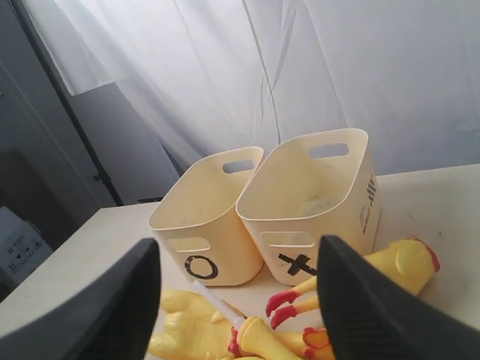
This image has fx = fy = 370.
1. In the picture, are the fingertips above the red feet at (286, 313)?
yes
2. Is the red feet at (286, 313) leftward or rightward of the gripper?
right
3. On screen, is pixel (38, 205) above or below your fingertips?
above
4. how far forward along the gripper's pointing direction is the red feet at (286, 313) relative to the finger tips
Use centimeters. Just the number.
28.6
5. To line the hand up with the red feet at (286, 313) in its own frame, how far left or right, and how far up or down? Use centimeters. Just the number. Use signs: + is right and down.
6.6, 28.0
